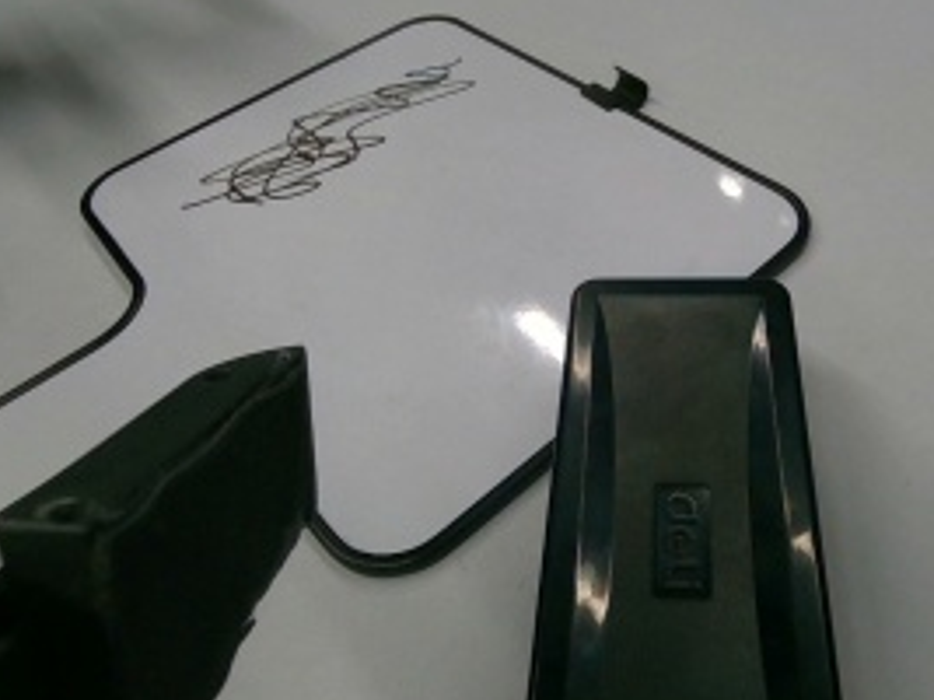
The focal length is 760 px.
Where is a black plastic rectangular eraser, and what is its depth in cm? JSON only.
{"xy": [683, 649], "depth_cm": 12.1}
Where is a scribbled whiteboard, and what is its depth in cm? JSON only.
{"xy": [376, 222], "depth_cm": 24.0}
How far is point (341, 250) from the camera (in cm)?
23.4
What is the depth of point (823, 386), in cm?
18.3
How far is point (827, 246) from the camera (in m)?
0.213
